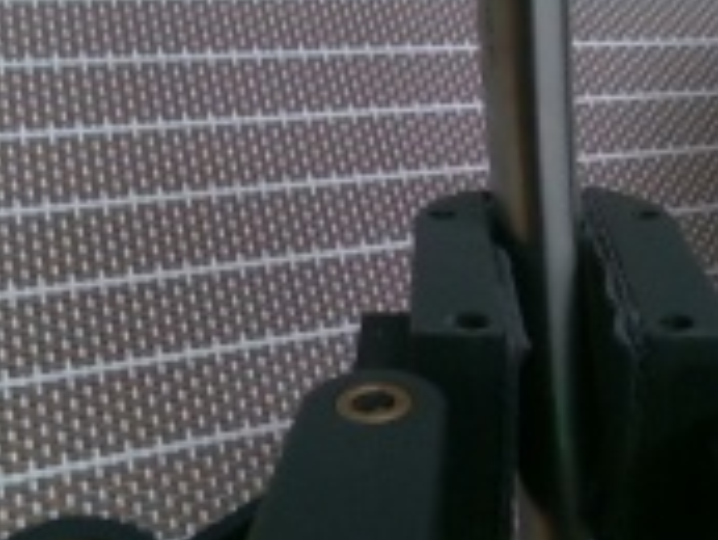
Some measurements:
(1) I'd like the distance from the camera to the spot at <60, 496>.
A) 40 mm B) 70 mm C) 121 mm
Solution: C) 121 mm
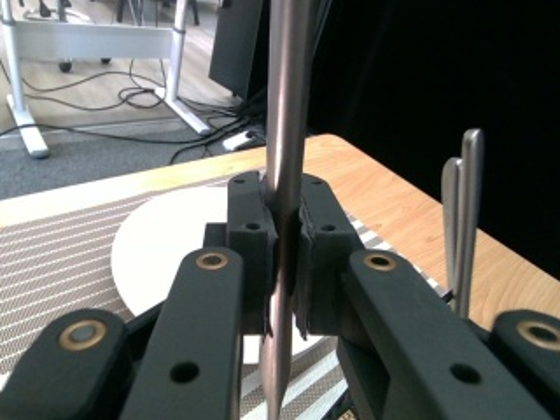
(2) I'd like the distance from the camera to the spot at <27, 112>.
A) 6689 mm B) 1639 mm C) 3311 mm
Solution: B) 1639 mm
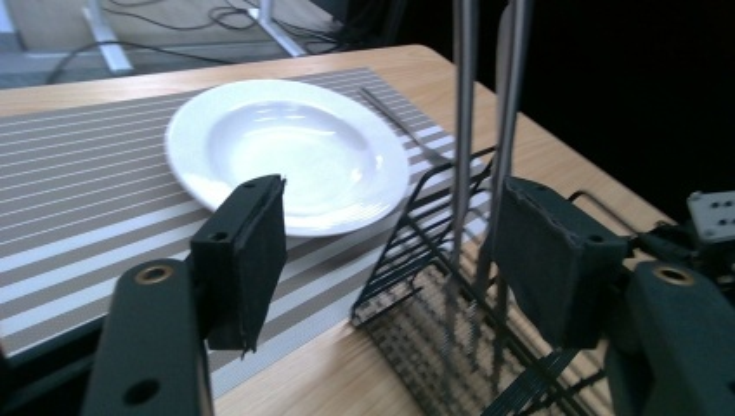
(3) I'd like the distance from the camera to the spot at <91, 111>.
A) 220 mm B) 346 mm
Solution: B) 346 mm
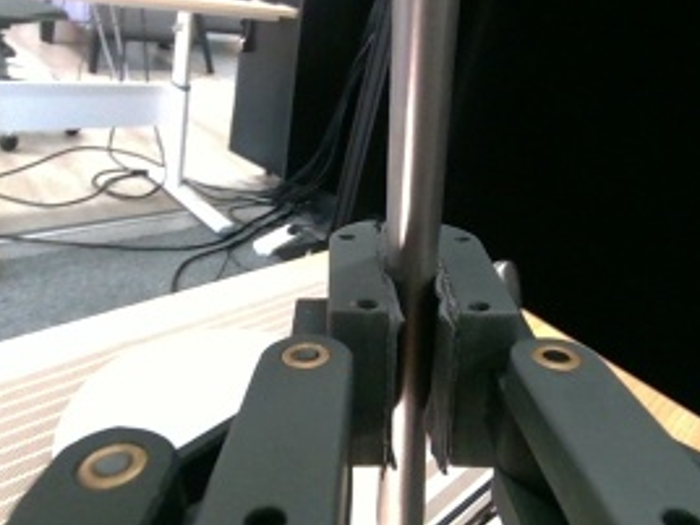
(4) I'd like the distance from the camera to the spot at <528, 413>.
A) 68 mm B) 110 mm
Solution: A) 68 mm
